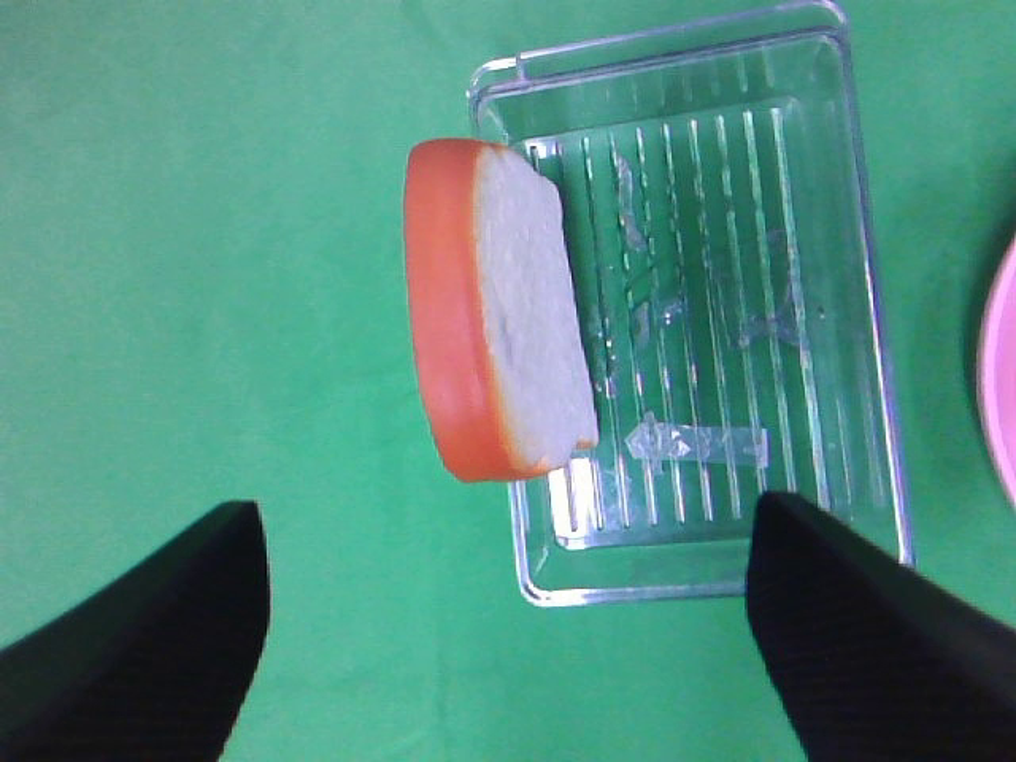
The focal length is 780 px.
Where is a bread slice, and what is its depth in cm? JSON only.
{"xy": [502, 372], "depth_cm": 20.4}
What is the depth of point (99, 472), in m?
0.365
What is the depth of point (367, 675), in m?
0.341
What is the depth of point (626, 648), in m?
0.323
